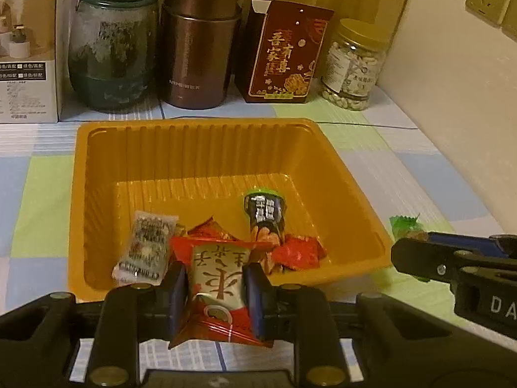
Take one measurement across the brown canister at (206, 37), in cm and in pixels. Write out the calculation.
Real size: about 10.3 cm
Edge pixels: (159, 32), (234, 41)
Size in the image = sqrt((234 - 159)^2 + (41 - 32)^2) = 76 px
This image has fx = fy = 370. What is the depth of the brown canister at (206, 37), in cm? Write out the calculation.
Distance from the camera = focal length * real size / size in the image = 370 * 10.3 / 76 = 50.1 cm
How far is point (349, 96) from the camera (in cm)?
59.3
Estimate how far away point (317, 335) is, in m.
0.076
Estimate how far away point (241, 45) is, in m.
0.549
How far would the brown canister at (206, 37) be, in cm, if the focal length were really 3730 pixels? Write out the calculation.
Distance from the camera = focal length * real size / size in the image = 3730 * 10.3 / 76 = 505.5 cm
